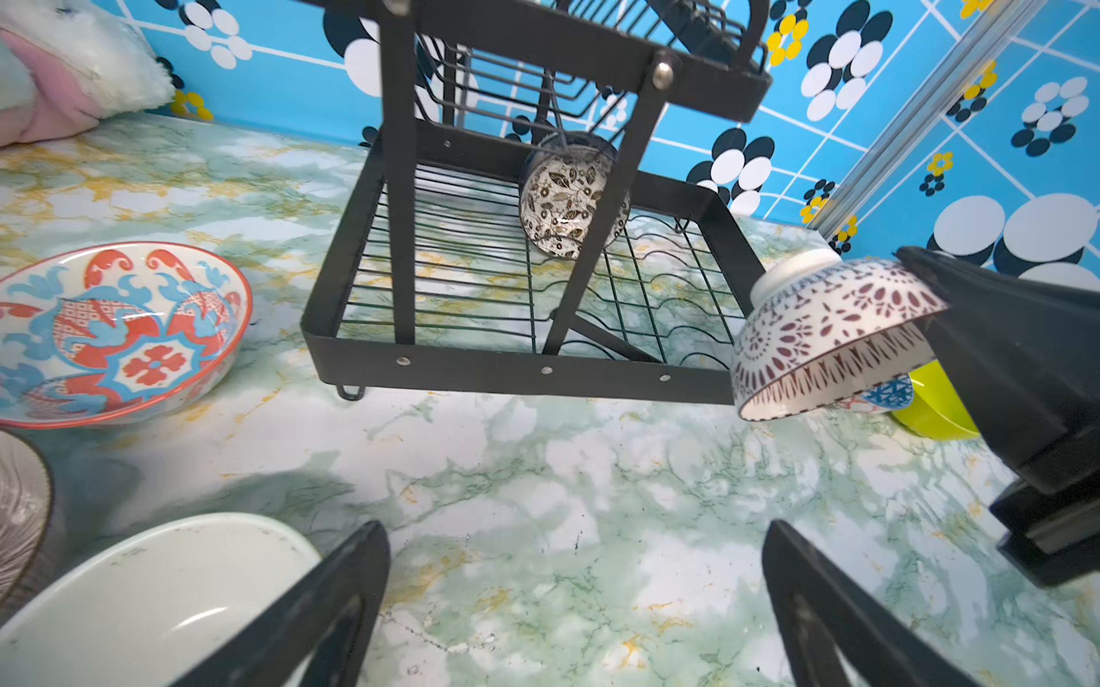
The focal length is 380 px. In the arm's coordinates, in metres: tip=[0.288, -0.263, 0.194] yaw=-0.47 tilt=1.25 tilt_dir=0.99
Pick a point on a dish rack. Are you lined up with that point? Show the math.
Dish rack: at (441, 304)
Going straight down, the gripper lands at: (472, 639)
Error right in the image ~ -0.068 m
Error up in the image ~ 0.231 m
Image right, in the arm's axes = (cos(yaw), sin(yaw)) = (cos(-0.47), sin(-0.47)) = (0.892, -0.453)
Image up, in the arm's axes = (-sin(yaw), cos(yaw)) = (0.453, 0.892)
Move = error right * image right + error up * image up = -0.068 * (0.892, -0.453) + 0.231 * (0.453, 0.892) = (0.044, 0.237) m
New position = tip + move = (0.288, -0.263) + (0.044, 0.237) = (0.332, -0.026) m
Length of the move = sqrt(0.044**2 + 0.237**2) = 0.241 m
Lined up (within 0.02 m)? 0.241 >= 0.02, so no
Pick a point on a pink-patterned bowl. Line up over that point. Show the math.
Pink-patterned bowl: at (124, 320)
Going straight down, the gripper lands at: (472, 639)
Error right in the image ~ -0.258 m
Error up in the image ~ 0.150 m
Image right, in the arm's axes = (cos(yaw), sin(yaw)) = (cos(-0.47), sin(-0.47)) = (0.892, -0.453)
Image up, in the arm's axes = (-sin(yaw), cos(yaw)) = (0.453, 0.892)
Move = error right * image right + error up * image up = -0.258 * (0.892, -0.453) + 0.150 * (0.453, 0.892) = (-0.162, 0.251) m
New position = tip + move = (0.288, -0.263) + (-0.162, 0.251) = (0.126, -0.012) m
Length of the move = sqrt((-0.162)**2 + 0.251**2) = 0.299 m
Lined up to begin with (within 0.02 m)? 0.299 >= 0.02, so no
